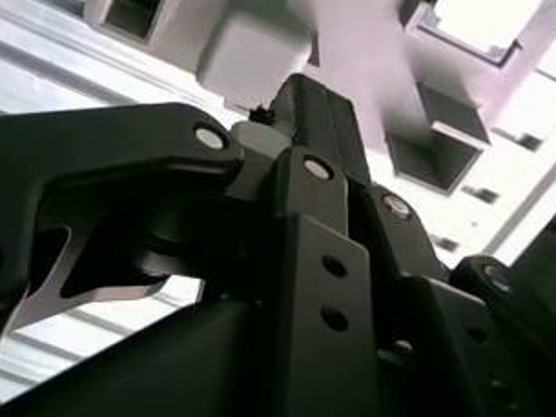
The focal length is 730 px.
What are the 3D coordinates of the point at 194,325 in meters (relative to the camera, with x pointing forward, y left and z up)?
(0.086, 0.010, -0.014)

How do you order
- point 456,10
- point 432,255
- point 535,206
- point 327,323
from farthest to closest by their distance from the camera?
point 535,206
point 456,10
point 432,255
point 327,323

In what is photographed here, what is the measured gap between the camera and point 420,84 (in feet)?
1.22

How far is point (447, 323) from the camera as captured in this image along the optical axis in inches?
3.88

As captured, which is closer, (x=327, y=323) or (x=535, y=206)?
(x=327, y=323)

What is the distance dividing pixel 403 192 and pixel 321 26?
0.376 feet

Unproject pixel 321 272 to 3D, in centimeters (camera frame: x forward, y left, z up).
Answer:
(9.5, -0.6, -0.8)

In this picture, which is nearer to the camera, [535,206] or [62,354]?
[535,206]

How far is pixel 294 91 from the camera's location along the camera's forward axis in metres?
0.16

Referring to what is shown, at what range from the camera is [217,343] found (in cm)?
8.5

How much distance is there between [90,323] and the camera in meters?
0.48

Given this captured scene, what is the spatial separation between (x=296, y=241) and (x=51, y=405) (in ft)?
0.14

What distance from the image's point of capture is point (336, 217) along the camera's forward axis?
115 mm

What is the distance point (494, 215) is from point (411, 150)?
3.10 inches

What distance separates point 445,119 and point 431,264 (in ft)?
0.79

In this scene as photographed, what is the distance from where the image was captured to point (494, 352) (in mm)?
97

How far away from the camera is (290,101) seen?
15.8cm

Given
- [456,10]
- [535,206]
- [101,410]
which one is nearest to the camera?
[101,410]

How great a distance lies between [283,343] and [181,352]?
0.037ft

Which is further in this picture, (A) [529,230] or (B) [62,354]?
(B) [62,354]

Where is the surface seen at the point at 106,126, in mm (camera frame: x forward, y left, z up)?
(107, 26, 12)

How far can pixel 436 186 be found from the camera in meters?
0.36

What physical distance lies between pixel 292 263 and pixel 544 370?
0.147ft
